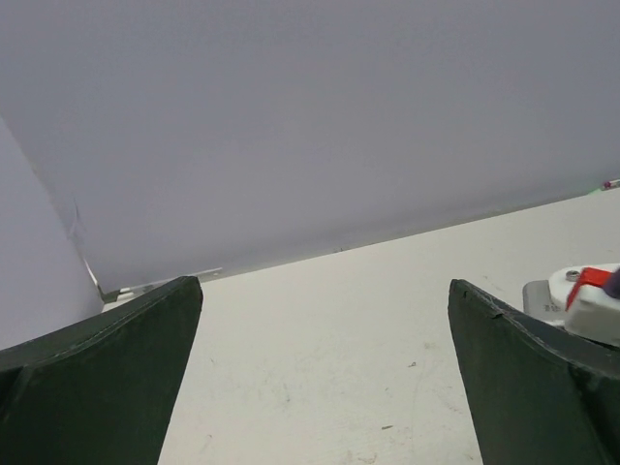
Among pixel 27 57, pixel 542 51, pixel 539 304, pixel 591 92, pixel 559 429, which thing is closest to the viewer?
pixel 559 429

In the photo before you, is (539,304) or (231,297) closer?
(539,304)

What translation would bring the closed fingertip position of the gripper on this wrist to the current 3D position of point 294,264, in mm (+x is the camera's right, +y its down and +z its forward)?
(-30, 39, 601)

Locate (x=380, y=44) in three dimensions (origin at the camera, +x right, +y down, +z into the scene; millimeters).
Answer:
(106, -284, 628)

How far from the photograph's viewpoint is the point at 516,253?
672 mm

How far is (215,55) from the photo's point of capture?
60.6 centimetres

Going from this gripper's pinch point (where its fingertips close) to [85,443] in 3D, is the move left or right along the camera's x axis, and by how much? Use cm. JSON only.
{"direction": "left", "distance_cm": 5.0}

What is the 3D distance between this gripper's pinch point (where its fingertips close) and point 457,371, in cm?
42.2

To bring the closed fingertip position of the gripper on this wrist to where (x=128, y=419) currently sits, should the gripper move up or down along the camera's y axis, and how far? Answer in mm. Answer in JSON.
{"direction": "down", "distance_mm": 26}

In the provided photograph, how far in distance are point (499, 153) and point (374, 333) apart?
1.408ft

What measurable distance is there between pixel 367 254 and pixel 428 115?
260 mm

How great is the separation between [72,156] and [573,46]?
2.696 ft

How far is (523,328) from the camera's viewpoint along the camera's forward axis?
0.301 feet

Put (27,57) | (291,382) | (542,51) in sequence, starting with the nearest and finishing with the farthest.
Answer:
(291,382)
(27,57)
(542,51)

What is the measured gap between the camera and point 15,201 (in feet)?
1.936

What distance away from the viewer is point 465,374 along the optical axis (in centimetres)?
12.4

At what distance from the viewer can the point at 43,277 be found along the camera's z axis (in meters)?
0.614

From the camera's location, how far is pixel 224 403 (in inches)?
20.60

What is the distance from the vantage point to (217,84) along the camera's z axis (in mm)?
626

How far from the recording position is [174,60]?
0.602 metres

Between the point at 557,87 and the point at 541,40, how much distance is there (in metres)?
0.095

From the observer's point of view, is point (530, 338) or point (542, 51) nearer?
point (530, 338)

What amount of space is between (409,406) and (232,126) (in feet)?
1.552

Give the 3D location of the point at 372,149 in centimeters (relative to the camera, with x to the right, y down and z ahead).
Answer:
(10.8, -14.2, 71.6)

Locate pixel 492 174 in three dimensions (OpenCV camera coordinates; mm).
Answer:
(349, -110, 780)

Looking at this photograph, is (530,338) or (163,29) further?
(163,29)
